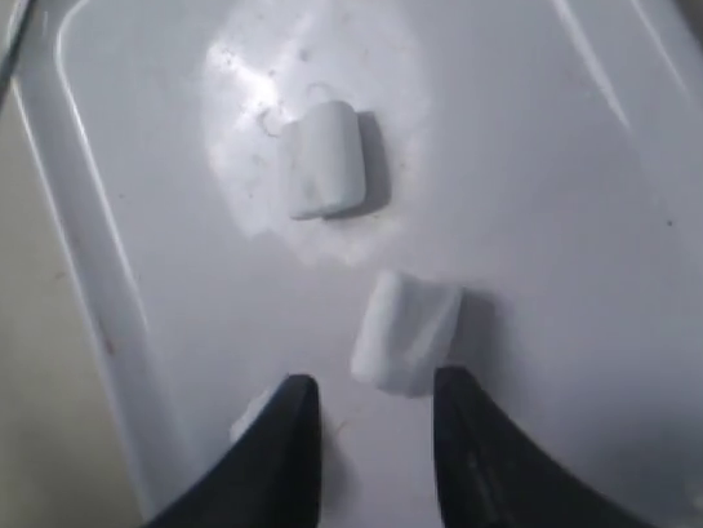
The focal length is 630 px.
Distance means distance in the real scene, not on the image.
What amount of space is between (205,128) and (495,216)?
9.5cm

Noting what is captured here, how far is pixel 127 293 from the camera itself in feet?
0.701

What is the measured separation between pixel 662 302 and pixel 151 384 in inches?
6.04

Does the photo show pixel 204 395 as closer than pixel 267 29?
No

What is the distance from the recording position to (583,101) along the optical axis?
0.444ft

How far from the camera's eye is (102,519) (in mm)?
230

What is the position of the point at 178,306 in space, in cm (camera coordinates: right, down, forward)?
(-5.4, 1.3, 20.3)

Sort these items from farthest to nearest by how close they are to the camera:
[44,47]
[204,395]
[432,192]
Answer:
[44,47] > [204,395] > [432,192]

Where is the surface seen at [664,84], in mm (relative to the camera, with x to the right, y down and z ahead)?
(62, -36, 125)

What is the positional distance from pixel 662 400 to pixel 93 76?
0.200m

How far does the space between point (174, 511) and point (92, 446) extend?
17.7cm

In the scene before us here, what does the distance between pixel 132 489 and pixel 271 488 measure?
0.535 feet

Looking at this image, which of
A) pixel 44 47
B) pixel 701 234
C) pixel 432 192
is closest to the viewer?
pixel 701 234

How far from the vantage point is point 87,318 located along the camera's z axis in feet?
0.702

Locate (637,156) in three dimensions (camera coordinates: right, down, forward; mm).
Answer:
(59, -22, 130)

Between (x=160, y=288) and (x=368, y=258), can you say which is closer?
(x=368, y=258)

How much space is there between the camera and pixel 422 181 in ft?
0.512

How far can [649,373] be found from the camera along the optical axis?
0.131 m

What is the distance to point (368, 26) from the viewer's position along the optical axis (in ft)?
0.532

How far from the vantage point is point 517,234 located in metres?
0.144

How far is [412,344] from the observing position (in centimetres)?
14.6

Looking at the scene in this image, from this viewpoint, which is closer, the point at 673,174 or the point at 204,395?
the point at 673,174
